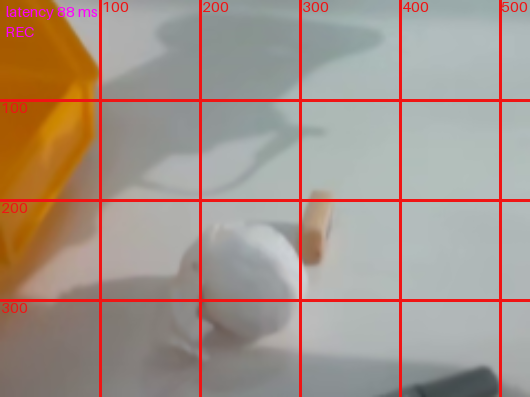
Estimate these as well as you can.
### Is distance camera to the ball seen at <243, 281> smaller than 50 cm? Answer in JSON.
{"value": true}

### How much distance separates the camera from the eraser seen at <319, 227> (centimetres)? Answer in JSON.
{"value_cm": 37.2}

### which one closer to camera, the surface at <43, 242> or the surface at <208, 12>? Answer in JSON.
{"value": "surface at <43, 242>"}

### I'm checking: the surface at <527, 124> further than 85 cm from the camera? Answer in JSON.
{"value": false}

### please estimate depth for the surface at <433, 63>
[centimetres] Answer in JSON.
{"value_cm": 55.3}

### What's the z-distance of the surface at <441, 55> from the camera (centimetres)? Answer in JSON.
{"value_cm": 56.5}

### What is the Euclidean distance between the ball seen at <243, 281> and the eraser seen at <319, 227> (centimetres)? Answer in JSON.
{"value_cm": 6.2}

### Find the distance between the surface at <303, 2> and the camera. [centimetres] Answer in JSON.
{"value_cm": 63.4}

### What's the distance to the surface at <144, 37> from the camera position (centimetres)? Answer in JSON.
{"value_cm": 57.5}

